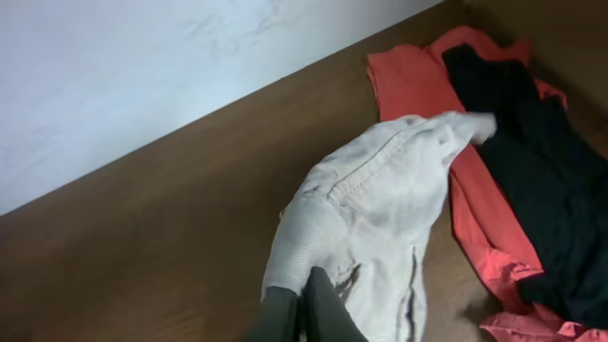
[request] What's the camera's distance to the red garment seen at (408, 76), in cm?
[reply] About 60.9 cm
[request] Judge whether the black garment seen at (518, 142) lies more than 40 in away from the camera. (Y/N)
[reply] N
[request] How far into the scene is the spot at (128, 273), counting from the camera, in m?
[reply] About 0.562 m
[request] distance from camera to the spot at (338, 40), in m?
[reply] About 0.674 m
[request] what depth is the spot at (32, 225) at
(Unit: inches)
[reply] About 26.0 in
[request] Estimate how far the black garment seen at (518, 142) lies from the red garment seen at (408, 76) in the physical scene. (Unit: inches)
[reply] About 9.1 in
